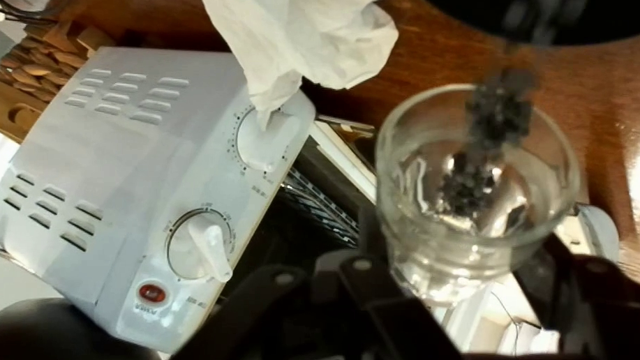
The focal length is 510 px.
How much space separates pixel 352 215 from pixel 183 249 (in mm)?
268

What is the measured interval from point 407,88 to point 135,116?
17.2 cm

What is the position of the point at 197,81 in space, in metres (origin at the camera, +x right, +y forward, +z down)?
(-0.074, 0.317, -0.060)

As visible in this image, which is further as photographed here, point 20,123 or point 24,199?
point 20,123

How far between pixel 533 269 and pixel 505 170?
1.17 inches

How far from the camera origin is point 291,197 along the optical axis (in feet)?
1.576

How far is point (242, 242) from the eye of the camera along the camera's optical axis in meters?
0.305

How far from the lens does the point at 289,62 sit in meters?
0.250

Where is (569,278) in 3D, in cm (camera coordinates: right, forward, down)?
(6.1, 12.1, 2.4)

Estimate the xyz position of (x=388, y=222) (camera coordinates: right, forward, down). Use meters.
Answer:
(0.020, 0.144, 0.012)

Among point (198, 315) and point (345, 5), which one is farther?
point (198, 315)

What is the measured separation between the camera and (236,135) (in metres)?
0.292

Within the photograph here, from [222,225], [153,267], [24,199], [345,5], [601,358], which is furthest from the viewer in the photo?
[24,199]

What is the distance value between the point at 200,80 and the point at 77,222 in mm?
111

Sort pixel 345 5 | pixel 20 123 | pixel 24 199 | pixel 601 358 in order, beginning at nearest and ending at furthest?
pixel 601 358 → pixel 345 5 → pixel 24 199 → pixel 20 123

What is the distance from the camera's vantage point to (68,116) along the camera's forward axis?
38.5cm

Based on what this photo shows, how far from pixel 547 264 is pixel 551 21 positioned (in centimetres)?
7.3

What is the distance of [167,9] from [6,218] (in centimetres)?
18.3

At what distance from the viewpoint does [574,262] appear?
125 millimetres

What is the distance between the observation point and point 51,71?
537 millimetres

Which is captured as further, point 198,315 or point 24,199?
point 24,199

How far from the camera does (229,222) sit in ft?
0.976

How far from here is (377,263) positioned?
0.126 m
